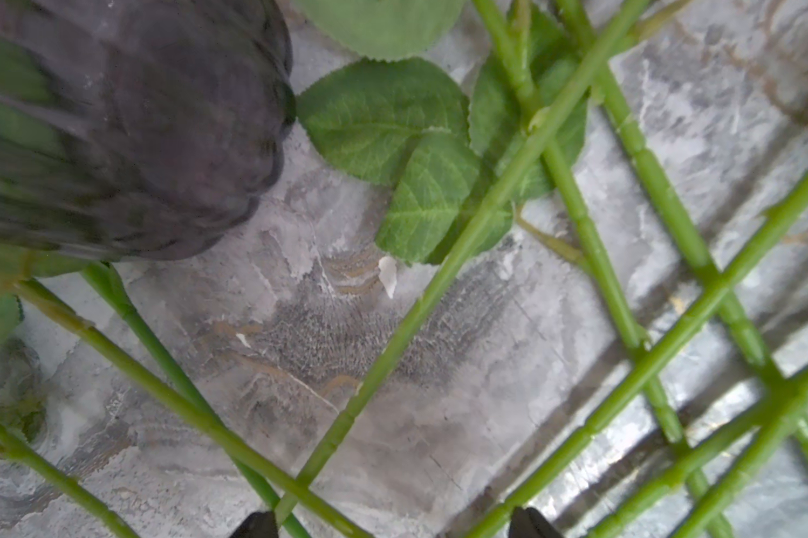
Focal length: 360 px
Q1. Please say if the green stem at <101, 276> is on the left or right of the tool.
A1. Left

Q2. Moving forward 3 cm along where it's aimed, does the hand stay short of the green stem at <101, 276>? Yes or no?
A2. Yes

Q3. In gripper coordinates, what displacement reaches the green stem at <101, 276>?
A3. Left 10.2 cm, up 4.2 cm and forward 5.8 cm

